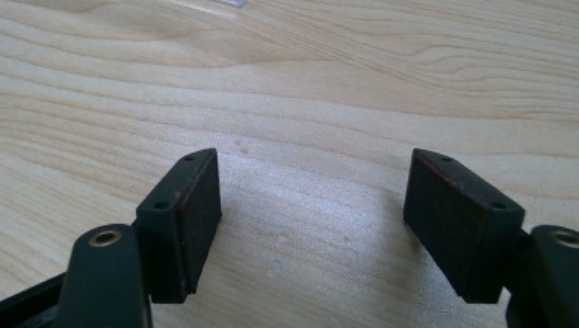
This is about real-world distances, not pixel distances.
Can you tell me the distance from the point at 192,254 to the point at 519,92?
143 millimetres

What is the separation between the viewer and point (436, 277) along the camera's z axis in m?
0.10

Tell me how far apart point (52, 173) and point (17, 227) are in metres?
0.02

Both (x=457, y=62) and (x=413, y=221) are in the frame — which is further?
(x=457, y=62)

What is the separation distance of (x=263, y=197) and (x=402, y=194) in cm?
4.8

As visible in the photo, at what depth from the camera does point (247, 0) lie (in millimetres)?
161

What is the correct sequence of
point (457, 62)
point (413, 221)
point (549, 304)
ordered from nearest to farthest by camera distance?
point (549, 304), point (413, 221), point (457, 62)

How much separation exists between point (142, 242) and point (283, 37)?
11.5cm

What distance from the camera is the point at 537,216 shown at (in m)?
0.11

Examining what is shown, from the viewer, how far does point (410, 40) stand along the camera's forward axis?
0.15 metres

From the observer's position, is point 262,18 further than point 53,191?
Yes

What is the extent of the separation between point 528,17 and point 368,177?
0.12 meters

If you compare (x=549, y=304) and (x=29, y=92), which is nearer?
(x=549, y=304)

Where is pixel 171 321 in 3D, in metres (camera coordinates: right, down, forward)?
(-0.034, 0.045, 0.094)

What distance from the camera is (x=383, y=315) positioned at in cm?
9.6

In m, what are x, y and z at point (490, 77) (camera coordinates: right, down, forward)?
(0.086, -0.037, 0.141)

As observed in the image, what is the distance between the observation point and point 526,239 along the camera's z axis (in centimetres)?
6.5

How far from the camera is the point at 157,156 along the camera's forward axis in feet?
0.39

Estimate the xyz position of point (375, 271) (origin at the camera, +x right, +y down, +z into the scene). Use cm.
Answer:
(2.7, 3.3, 10.2)

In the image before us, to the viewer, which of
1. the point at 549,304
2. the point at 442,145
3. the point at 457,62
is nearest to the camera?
the point at 549,304

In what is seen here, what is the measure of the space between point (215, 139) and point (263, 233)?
41 millimetres

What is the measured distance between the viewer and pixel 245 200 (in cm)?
11.2

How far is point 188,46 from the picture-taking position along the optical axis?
0.479 feet
